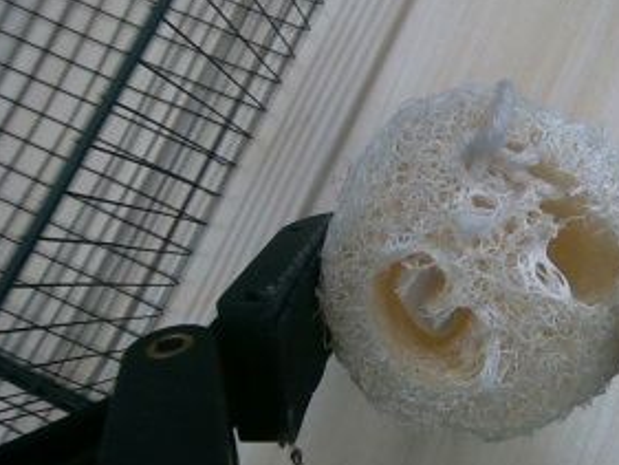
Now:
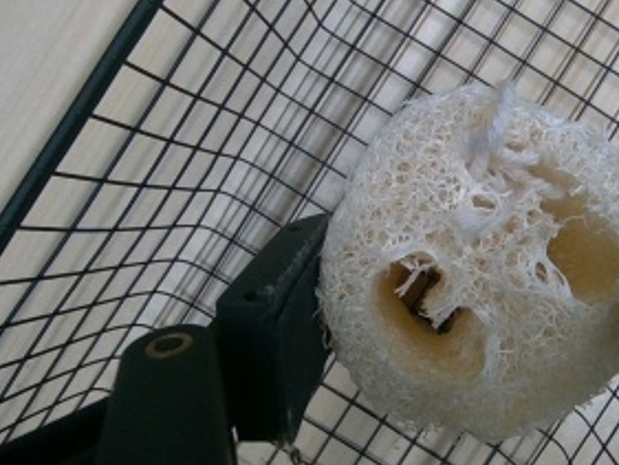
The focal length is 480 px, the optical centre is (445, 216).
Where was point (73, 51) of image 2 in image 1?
out of view
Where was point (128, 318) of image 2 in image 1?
out of view
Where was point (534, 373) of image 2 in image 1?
moved
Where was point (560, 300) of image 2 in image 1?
moved
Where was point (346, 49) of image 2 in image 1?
out of view
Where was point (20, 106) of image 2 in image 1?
out of view
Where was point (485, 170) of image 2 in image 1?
moved
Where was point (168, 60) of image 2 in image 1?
out of view
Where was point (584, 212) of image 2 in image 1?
moved
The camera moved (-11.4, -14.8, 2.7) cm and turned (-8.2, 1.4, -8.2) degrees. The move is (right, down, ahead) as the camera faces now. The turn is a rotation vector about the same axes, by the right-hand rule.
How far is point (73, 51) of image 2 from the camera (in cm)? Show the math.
In image 1: out of view, so can't triangulate
Depth: about 16.5 cm
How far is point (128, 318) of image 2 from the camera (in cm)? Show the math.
In image 1: out of view, so can't triangulate
Depth: about 16.4 cm
